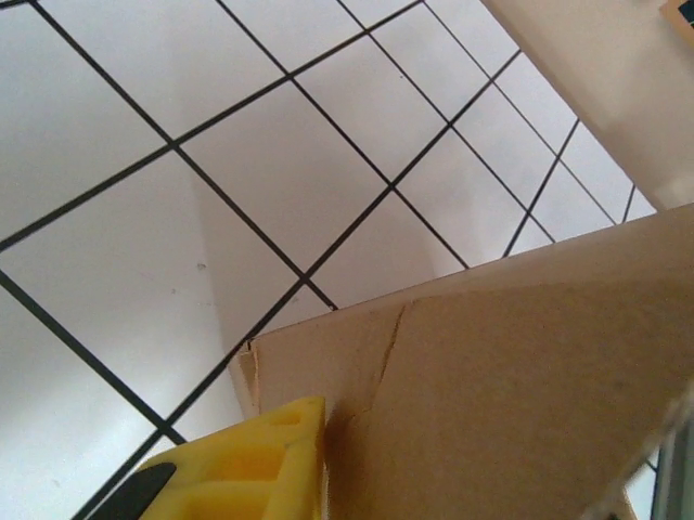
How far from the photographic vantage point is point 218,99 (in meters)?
0.250

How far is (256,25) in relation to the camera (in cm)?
28.6

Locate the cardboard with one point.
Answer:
[510, 391]

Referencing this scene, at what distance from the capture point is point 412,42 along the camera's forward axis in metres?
0.367

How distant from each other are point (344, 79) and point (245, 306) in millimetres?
186

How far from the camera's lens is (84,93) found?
0.698 ft

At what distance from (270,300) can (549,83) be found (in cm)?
41.9

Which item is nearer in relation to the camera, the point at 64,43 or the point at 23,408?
the point at 23,408

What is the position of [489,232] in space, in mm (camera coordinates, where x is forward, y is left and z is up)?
(329, -111, 23)

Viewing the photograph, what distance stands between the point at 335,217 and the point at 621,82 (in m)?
0.404

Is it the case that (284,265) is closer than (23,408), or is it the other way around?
(23,408)

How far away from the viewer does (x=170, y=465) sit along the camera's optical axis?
0.207 feet

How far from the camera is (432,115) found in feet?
1.132

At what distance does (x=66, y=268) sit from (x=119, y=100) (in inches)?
3.73

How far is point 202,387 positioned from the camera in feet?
0.635

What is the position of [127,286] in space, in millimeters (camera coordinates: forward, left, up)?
(193, 98, -11)

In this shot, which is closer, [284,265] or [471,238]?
[284,265]

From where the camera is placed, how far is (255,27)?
0.934ft
